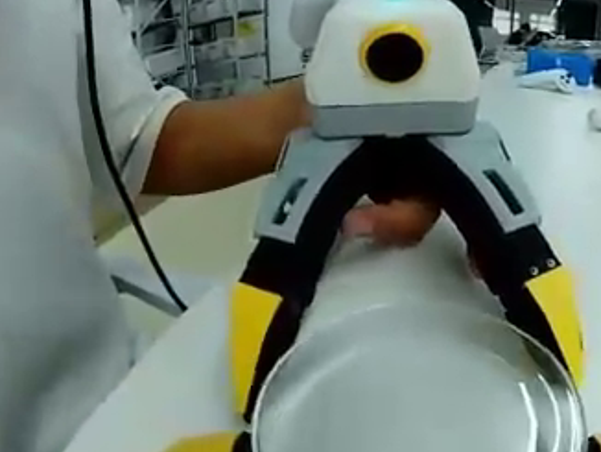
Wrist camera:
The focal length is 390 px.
### I'd like the distance from the camera to point column 424, row 441.
Around 112 mm.

### How far off is point column 423, row 41 from whoever took this picture?
Around 137 mm.

### please estimate depth for point column 467, row 406
Around 119 mm.

### Range to point column 260, row 142?
Around 303 mm.

### Say the depth of point column 526, row 24.
Around 4949 mm.

### How far is point column 423, row 41 from point column 565, row 403?
Around 149 mm.

### Distance of point column 526, row 24 relative to point column 424, row 441?
Around 6835 mm.

### From the camera, how far is point column 552, row 297?
Around 120 mm.

